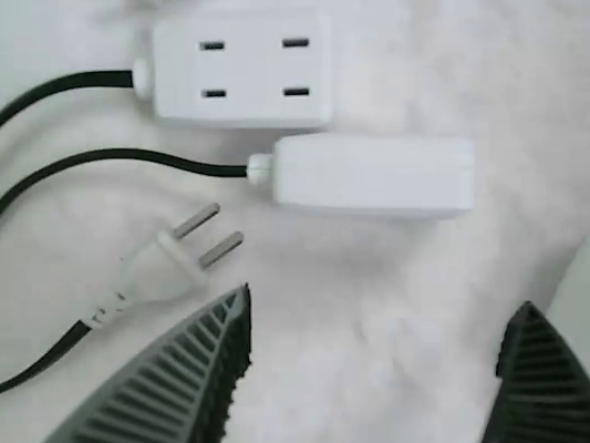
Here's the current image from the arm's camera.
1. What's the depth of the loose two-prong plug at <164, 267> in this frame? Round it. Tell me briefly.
14 cm or so.
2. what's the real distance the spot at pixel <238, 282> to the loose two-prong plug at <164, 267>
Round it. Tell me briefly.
The distance is about 2 cm.
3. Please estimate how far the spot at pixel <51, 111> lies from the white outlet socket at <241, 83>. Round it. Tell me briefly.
Roughly 6 cm.
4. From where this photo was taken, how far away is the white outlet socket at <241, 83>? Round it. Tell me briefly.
Estimated at 12 cm.
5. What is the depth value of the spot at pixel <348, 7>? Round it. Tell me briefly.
Depth: 13 cm.
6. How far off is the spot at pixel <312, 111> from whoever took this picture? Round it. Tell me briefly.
Looks like 12 cm.
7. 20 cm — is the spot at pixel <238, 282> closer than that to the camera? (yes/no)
Yes
